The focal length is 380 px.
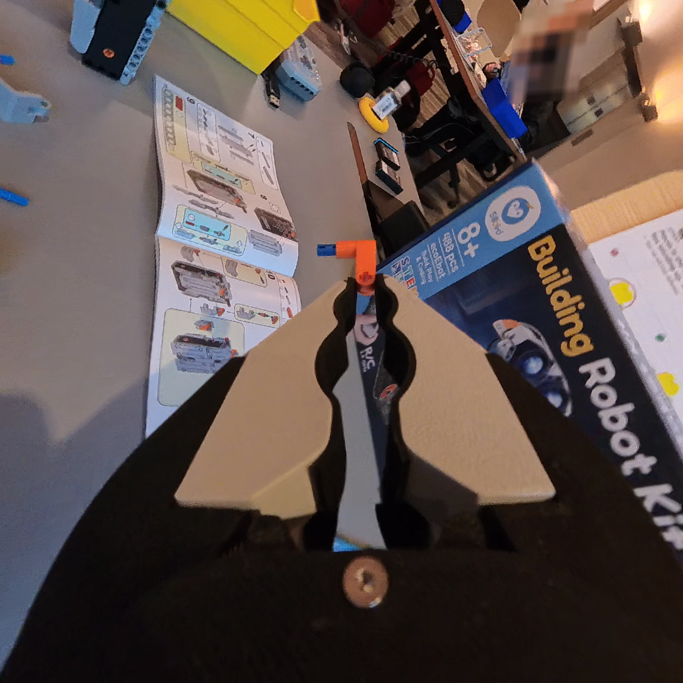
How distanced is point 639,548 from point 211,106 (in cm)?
46.3

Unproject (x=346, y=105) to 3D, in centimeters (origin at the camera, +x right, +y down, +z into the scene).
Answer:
(1.0, -40.2, 62.2)

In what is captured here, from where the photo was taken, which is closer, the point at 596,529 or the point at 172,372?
the point at 596,529

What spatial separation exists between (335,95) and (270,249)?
423mm

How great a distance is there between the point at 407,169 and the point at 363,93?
0.500ft

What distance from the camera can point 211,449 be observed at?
3.00 inches

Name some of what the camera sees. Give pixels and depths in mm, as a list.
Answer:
- grey table (62, 327): 230 mm
- blue kit box (557, 302): 253 mm
- loose blue pin (9, 196): 230 mm
- open instruction booklet (220, 252): 320 mm
- small orange elbow connector (359, 255): 150 mm

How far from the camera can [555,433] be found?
74 mm

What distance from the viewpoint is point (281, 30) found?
1.354 feet

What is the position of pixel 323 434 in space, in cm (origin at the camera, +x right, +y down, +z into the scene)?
(-0.3, 1.8, 7.7)

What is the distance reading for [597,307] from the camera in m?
0.234

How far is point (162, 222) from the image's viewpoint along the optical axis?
0.939 feet

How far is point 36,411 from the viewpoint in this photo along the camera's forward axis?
0.210 m

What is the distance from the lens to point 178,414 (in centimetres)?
8.4

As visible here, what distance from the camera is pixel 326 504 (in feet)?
0.271

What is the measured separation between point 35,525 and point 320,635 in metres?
0.206
